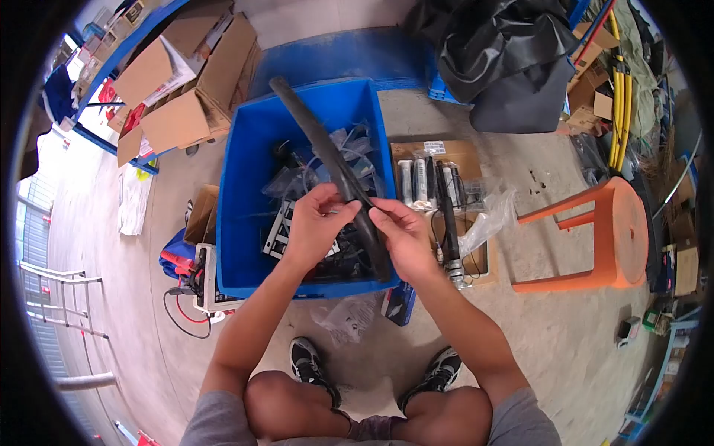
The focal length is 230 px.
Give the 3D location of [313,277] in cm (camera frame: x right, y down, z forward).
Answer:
(-14.9, 17.6, 65.8)

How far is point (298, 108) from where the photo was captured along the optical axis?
0.304 metres

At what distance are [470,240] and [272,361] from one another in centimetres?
77.8

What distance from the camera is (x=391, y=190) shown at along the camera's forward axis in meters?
0.476

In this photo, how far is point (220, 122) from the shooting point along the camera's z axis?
0.605 metres

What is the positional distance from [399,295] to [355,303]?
128 millimetres

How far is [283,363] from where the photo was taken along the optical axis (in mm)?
658

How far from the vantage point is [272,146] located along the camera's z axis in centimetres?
71.8

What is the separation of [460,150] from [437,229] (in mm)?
301

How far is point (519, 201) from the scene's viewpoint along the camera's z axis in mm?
758

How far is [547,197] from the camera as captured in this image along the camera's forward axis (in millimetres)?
756

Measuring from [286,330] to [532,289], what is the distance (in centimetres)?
91.5

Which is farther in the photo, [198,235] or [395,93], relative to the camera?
[395,93]

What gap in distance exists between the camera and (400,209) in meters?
0.355

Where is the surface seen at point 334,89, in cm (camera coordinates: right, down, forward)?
(-8.2, -36.1, 56.7)

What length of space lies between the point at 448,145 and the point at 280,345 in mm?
927

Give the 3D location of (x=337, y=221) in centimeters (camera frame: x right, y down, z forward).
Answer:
(-3.8, 0.4, 32.7)

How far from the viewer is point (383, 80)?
699 millimetres

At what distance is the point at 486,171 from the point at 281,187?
29.74 inches
